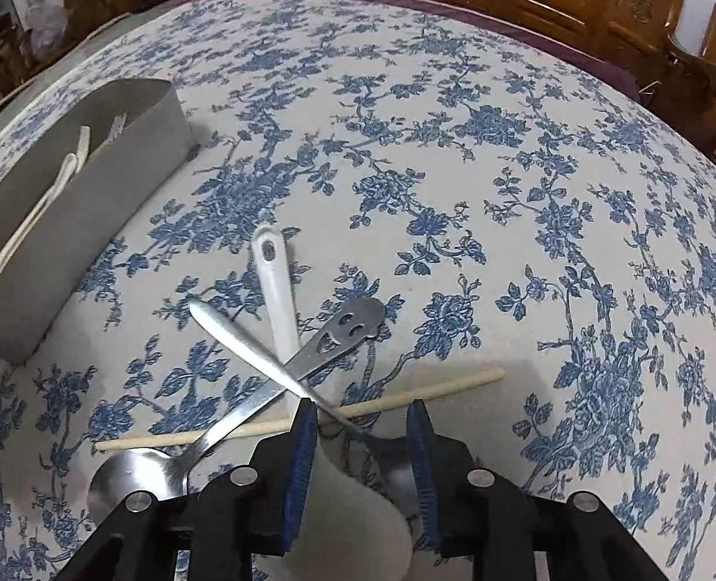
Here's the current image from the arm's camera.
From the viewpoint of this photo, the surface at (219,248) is 179 millimetres away.
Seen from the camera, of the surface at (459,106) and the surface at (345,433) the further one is the surface at (459,106).
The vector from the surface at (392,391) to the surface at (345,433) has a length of 27 millimetres.
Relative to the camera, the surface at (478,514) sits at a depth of 62 millimetres.
